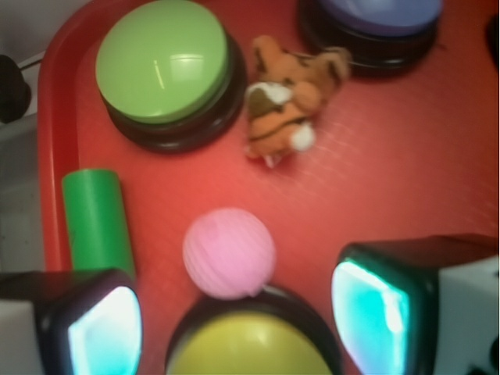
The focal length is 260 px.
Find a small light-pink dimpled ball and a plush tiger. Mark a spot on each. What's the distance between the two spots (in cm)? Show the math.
Small light-pink dimpled ball: pixel (228, 252), depth ≈ 10.7 cm
Plush tiger: pixel (286, 102), depth ≈ 11.9 cm
Offset in the image plane ≈ 7.1 cm
Depth offset = 11.9 - 10.7 = 1.2 cm
Straight-line distance = √(offset in the image plane² + depth offset²) = √(7.1² + 1.2²) = 7.2 cm
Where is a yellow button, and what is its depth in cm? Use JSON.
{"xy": [250, 344], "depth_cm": 10.0}
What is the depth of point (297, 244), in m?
0.14
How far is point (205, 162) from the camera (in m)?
0.15
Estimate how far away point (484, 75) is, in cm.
14.3
